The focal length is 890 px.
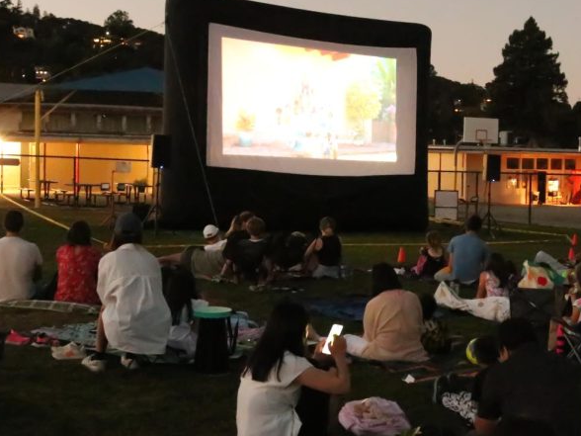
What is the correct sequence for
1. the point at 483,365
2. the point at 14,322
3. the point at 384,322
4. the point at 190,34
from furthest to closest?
the point at 190,34, the point at 14,322, the point at 384,322, the point at 483,365

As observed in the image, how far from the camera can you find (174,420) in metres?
6.09

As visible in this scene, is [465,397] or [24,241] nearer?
[465,397]

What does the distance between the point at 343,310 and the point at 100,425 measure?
14.9ft

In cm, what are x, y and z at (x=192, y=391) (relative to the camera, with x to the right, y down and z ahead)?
(-72, 129, 682)

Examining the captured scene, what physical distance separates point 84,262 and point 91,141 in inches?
1023

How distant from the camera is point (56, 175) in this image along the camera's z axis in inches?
1361

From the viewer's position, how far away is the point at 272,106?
19.4 metres

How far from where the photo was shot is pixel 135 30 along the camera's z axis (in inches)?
2949

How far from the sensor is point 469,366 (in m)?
7.50

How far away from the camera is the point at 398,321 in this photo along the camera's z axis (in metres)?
7.47

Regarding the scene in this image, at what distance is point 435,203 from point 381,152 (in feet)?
9.94

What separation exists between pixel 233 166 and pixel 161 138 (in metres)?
2.11

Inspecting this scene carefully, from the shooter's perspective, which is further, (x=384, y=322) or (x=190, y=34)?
(x=190, y=34)

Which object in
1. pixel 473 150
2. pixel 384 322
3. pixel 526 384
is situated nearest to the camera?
pixel 526 384

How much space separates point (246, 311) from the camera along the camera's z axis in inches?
400

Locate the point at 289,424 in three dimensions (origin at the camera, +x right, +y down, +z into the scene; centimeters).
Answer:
(0, 118, 514)

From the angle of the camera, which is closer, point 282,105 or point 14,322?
point 14,322

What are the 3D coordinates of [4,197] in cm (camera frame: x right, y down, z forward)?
(-863, -65, 2841)

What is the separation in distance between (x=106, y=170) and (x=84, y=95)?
293 cm

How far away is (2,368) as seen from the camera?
7.45 meters

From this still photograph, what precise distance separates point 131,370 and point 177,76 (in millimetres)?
12048

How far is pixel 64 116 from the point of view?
37.7 metres
